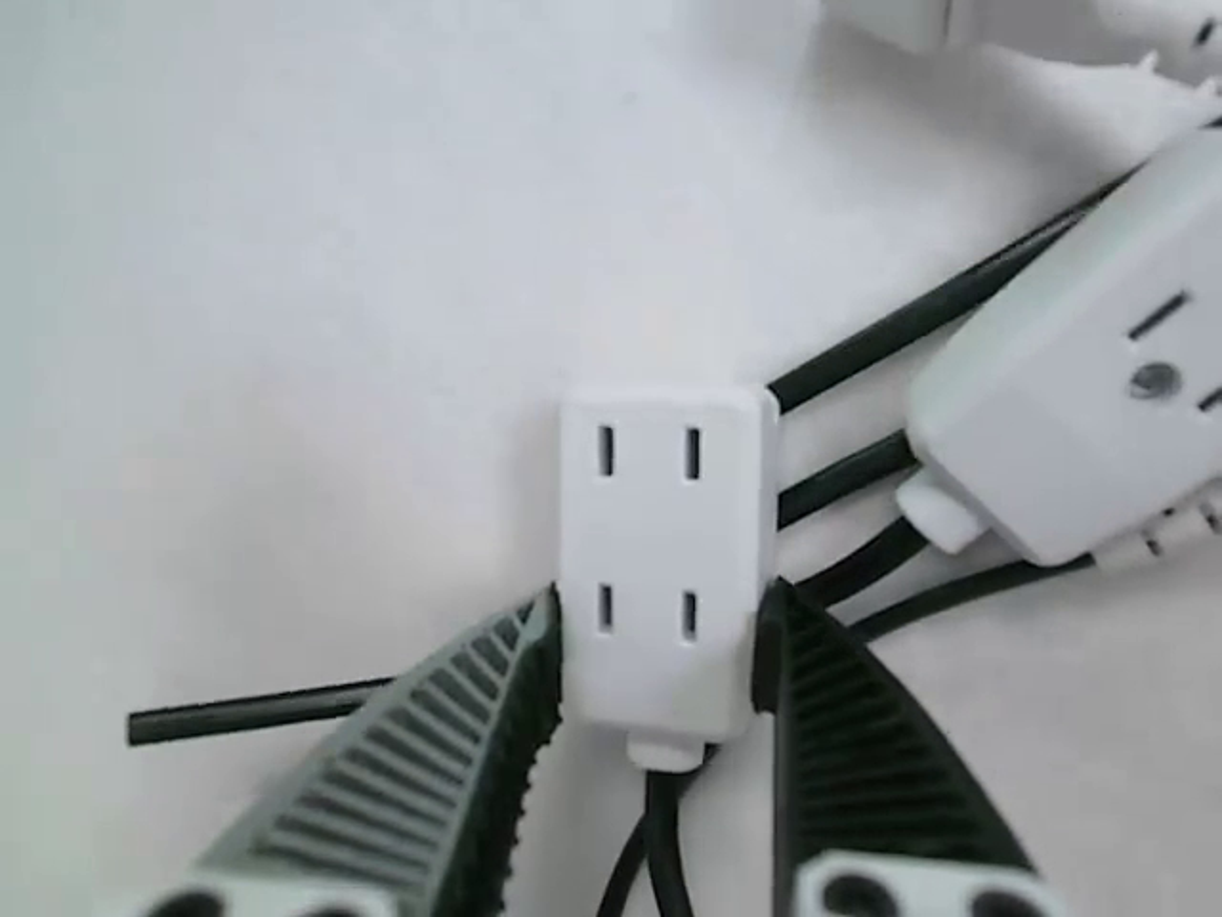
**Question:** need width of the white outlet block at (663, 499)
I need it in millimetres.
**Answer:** 30

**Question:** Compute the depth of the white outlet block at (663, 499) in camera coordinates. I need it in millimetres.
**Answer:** 121

